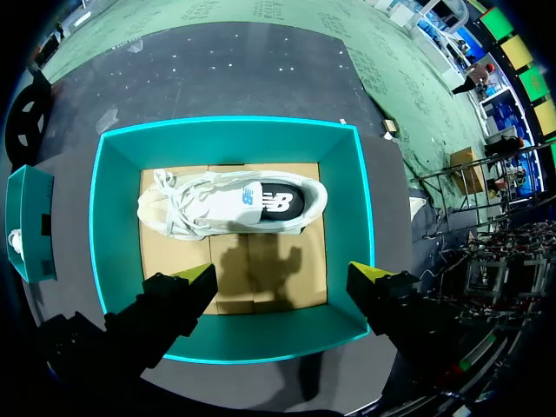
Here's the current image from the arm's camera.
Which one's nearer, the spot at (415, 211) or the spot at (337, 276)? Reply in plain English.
The spot at (337, 276), by the look of it.

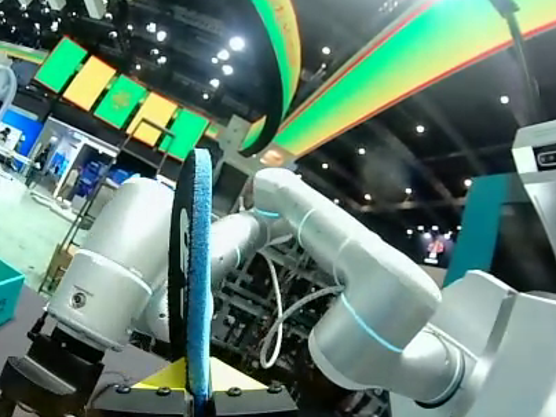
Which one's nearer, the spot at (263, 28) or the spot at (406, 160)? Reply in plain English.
The spot at (263, 28), by the look of it.

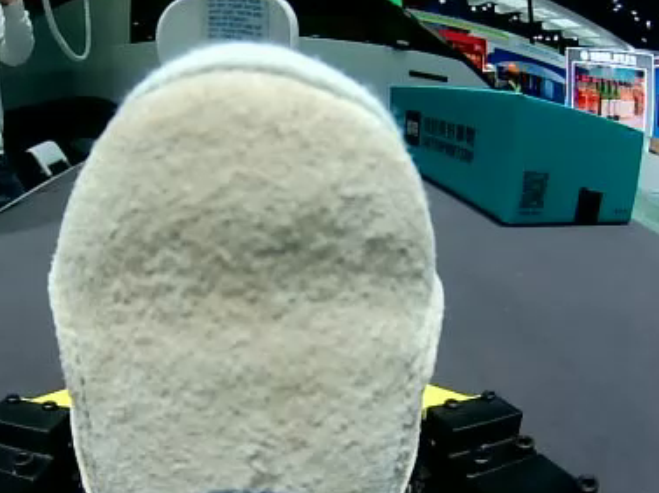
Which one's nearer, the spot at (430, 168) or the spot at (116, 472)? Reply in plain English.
The spot at (116, 472), by the look of it.

